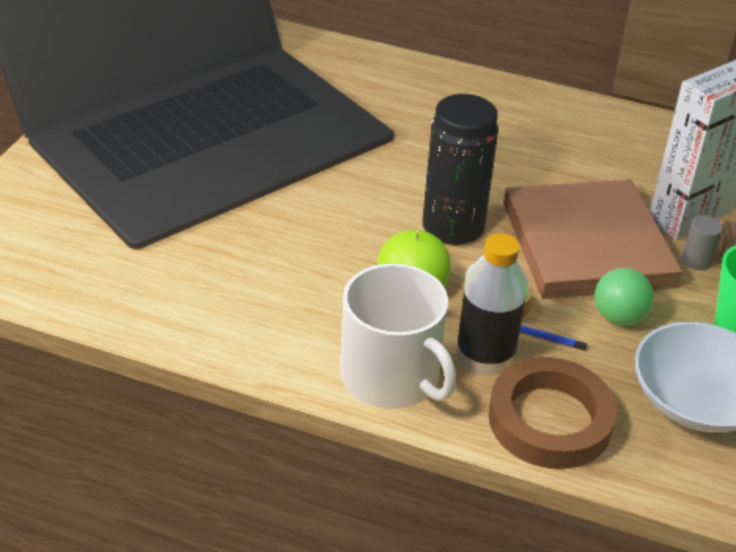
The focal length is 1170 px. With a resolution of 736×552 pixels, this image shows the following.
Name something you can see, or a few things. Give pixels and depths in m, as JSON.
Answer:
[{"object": "bottle", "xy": [493, 309], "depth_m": 1.039}, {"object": "box", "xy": [587, 236], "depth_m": 1.218}, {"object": "cylinder", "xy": [702, 242], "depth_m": 1.197}]

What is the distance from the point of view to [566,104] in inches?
57.06

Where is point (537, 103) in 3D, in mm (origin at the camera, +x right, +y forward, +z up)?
(210, 1449, 215)

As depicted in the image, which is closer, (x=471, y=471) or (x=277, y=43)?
(x=471, y=471)

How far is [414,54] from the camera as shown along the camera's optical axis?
1523 mm

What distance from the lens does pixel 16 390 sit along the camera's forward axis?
2285mm

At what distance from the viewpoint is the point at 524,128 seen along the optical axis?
4.612ft

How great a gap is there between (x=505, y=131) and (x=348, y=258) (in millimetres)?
306

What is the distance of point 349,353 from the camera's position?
41.01 inches

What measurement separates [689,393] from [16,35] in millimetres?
810

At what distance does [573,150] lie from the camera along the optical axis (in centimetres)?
137.6

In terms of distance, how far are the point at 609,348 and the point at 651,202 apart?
25.0 cm

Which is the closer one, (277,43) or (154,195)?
(154,195)

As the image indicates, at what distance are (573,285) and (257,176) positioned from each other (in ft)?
1.204

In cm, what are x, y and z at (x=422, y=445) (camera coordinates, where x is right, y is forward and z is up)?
(4.7, 102.9, -14.8)

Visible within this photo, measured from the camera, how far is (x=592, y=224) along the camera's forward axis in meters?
1.235

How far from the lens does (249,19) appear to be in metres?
1.463

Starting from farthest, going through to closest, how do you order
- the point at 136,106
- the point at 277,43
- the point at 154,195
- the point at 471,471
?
1. the point at 277,43
2. the point at 136,106
3. the point at 154,195
4. the point at 471,471
